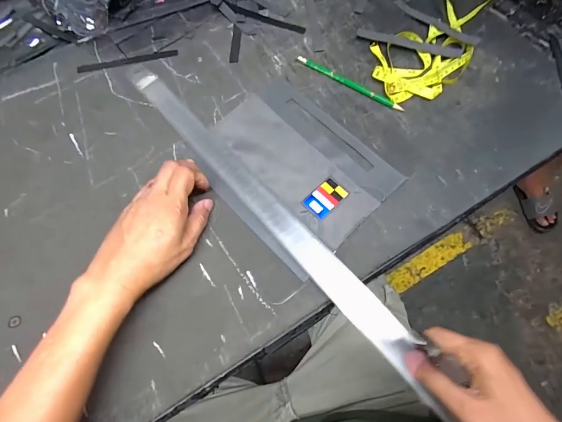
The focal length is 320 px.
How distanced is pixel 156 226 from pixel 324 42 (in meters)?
0.359

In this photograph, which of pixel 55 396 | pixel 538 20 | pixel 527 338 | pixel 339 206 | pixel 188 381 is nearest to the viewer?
pixel 55 396

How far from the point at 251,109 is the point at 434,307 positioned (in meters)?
1.092

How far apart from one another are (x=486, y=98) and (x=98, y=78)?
54.3 cm

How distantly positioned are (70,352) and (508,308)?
138.8 centimetres

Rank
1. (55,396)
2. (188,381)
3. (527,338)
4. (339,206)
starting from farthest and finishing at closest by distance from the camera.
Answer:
(527,338)
(339,206)
(188,381)
(55,396)

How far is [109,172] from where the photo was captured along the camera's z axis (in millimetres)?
405

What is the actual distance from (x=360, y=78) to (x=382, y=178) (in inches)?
6.16

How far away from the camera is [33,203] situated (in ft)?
1.289

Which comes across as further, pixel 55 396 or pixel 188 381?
pixel 188 381

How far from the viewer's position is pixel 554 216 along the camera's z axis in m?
1.272

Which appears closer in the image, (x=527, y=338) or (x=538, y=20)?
(x=538, y=20)

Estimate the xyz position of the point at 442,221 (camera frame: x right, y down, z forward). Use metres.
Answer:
(0.188, 0.012, 0.372)

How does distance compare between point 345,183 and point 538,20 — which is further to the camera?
point 538,20

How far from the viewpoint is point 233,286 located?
1.145 ft

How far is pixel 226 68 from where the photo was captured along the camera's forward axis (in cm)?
46.0

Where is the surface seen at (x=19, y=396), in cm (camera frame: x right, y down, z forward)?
(-19.4, 13.8, 23.8)

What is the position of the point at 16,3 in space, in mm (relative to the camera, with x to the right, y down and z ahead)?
(-454, -358, 551)

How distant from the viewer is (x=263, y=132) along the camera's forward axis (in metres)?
0.414

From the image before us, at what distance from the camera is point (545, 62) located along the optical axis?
0.455 m

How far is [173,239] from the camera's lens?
1.038 ft

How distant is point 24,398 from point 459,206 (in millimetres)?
449

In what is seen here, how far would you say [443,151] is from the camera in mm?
402
